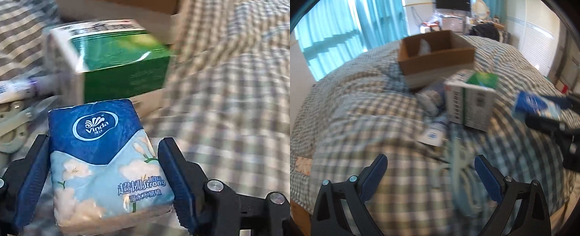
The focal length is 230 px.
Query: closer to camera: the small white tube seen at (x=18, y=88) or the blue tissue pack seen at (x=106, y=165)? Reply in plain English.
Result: Checking the small white tube seen at (x=18, y=88) against the blue tissue pack seen at (x=106, y=165), the one with less depth is the blue tissue pack.
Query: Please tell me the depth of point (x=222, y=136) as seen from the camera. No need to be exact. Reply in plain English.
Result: Point (x=222, y=136) lies at roughly 18 centimeters from the camera.
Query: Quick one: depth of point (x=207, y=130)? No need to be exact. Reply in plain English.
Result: The distance between the lens and point (x=207, y=130) is 19 centimeters.
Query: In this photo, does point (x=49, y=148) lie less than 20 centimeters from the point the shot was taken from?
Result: Yep.
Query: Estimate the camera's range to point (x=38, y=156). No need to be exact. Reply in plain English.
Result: The camera sees point (x=38, y=156) at a depth of 9 centimeters.
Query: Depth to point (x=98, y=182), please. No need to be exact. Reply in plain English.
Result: Along the camera's viewing axis, point (x=98, y=182) is 10 centimeters out.
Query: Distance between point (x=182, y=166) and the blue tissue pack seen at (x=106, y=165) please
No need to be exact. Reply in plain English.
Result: The straight-line distance between point (x=182, y=166) and the blue tissue pack seen at (x=106, y=165) is 3 centimeters.
